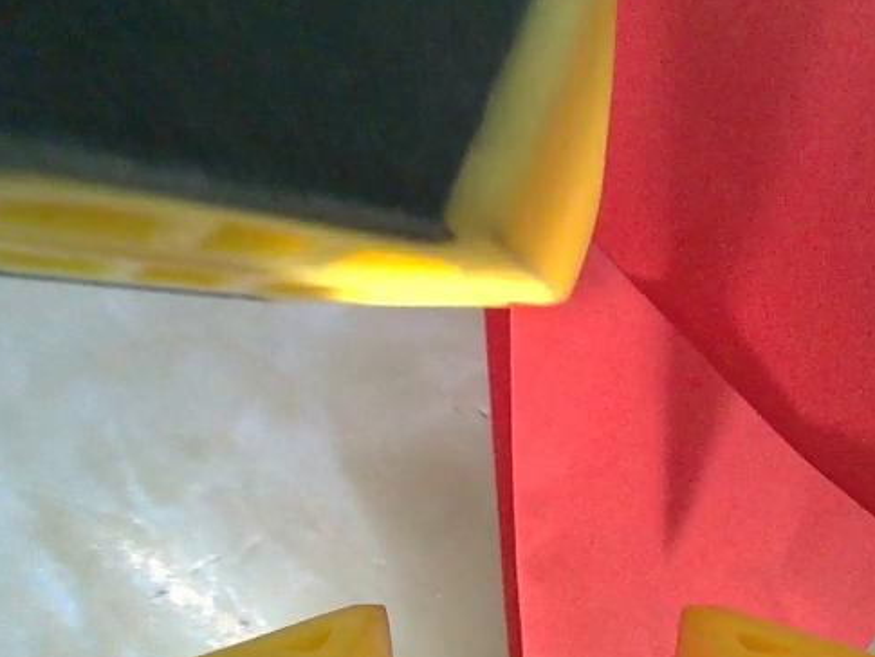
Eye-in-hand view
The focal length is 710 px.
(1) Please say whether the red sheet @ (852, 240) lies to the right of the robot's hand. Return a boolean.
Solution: true
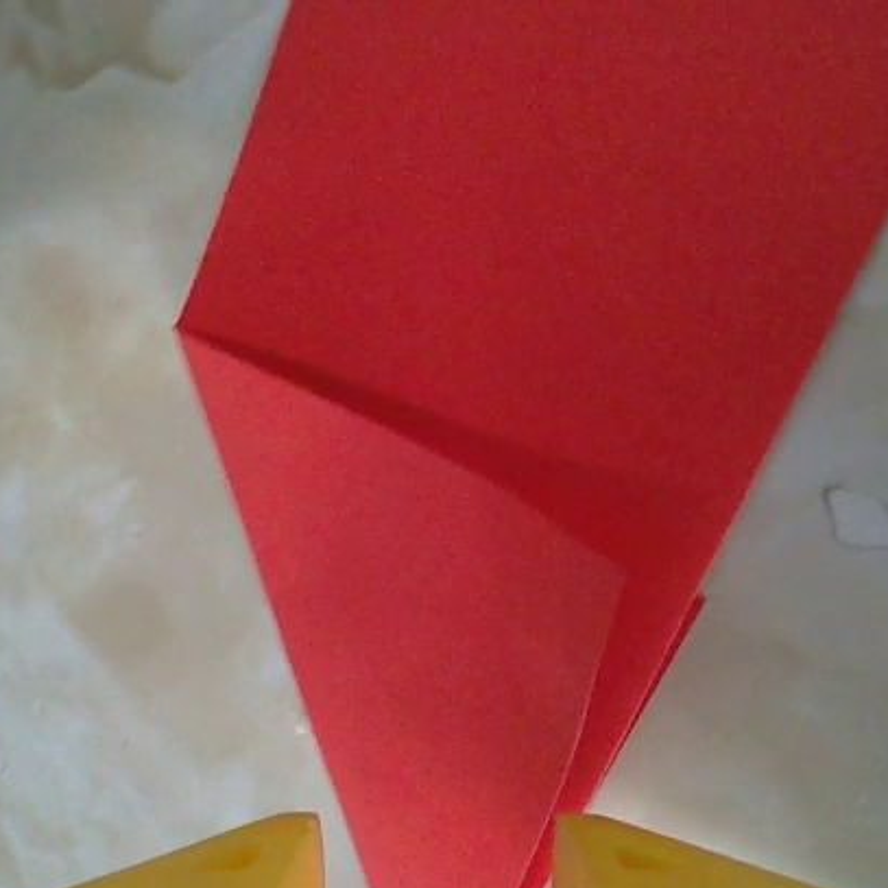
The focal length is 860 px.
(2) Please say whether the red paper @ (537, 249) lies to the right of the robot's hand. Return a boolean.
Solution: true
